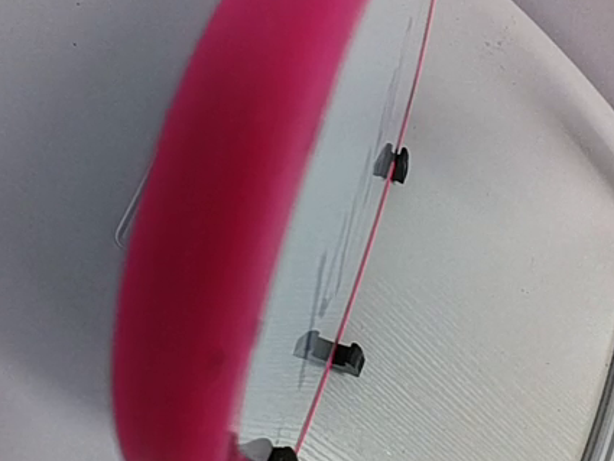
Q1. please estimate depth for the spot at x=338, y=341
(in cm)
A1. Maybe 31.5 centimetres.

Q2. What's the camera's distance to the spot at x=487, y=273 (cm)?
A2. Around 39.1 centimetres.

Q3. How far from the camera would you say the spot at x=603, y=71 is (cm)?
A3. It's about 63.3 centimetres away.

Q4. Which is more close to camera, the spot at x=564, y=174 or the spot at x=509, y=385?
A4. The spot at x=509, y=385 sits closer.

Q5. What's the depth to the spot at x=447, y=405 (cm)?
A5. It's 33.2 centimetres away.

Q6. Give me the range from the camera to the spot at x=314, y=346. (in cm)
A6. 30.8 centimetres.

